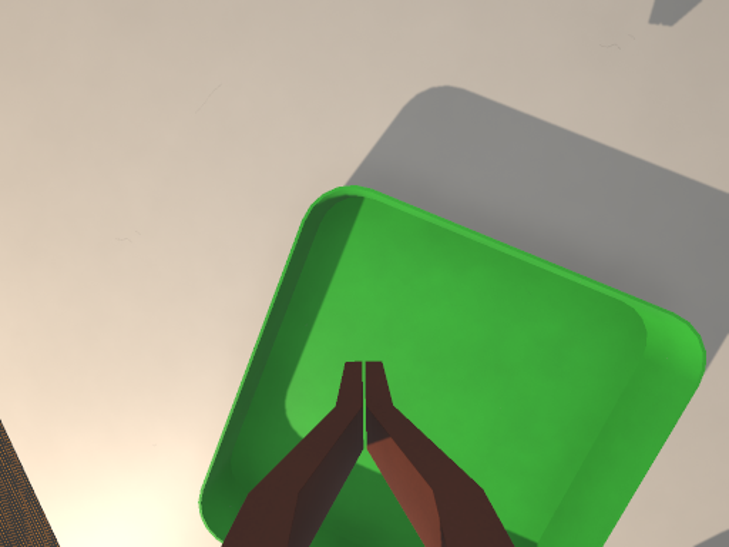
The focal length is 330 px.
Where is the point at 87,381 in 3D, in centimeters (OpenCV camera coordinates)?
(-24.4, 9.5, 29.4)

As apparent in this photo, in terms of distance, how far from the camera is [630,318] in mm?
246

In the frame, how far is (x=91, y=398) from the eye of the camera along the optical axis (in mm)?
296

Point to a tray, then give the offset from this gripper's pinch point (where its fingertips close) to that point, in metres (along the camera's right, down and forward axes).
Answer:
(462, 369), offset (0.076, 0.031, 0.124)

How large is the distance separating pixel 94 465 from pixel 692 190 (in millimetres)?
534

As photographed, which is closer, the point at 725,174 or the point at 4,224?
the point at 725,174

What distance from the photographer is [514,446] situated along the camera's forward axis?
0.869ft

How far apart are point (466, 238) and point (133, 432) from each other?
1.083 ft

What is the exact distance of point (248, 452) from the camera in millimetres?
285

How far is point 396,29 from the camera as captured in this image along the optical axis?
24.0 cm

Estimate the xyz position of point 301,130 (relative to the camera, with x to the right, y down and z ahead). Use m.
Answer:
(-0.048, -0.108, 0.254)

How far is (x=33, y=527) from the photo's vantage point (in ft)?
4.08

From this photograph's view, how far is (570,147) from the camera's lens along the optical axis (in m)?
0.24

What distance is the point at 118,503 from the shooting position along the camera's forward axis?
306 millimetres

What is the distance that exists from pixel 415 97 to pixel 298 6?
10.8 centimetres

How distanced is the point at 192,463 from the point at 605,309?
1.186 ft

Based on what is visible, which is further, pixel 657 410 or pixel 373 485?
pixel 373 485

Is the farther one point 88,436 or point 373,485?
point 88,436
